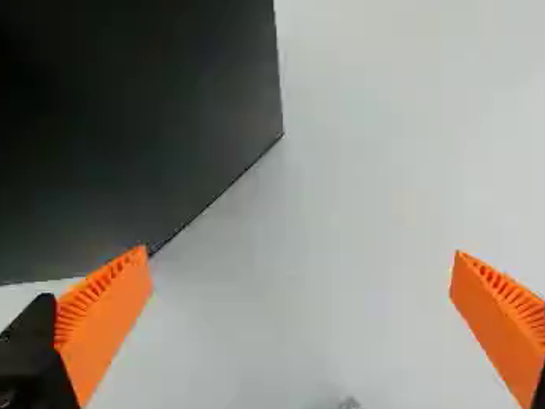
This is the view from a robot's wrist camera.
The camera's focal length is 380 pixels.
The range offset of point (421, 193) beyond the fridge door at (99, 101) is 507 mm.
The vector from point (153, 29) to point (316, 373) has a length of 732 mm.
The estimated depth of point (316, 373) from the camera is 821 mm.
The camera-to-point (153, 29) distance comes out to 335 mm.
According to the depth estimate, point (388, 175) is 885 mm from the camera.
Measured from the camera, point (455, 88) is 910 mm away.
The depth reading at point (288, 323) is 839 mm.
